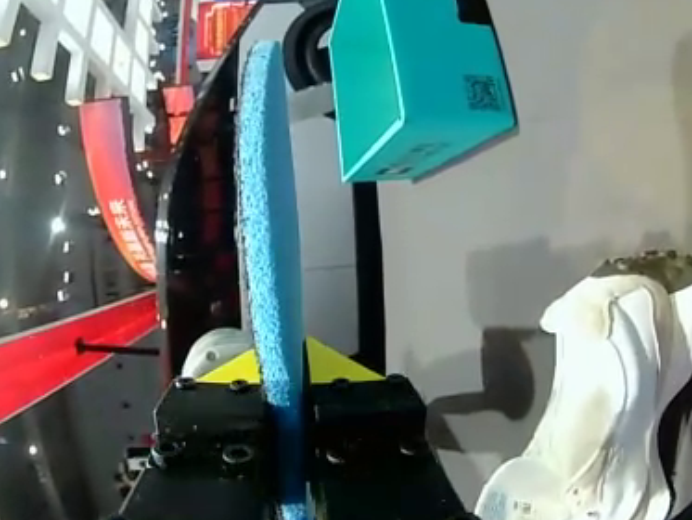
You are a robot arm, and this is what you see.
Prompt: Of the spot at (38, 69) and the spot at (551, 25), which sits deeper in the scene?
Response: spot at (38, 69)

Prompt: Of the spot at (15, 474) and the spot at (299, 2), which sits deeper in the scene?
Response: spot at (15, 474)

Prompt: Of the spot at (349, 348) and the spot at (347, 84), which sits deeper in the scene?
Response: spot at (349, 348)

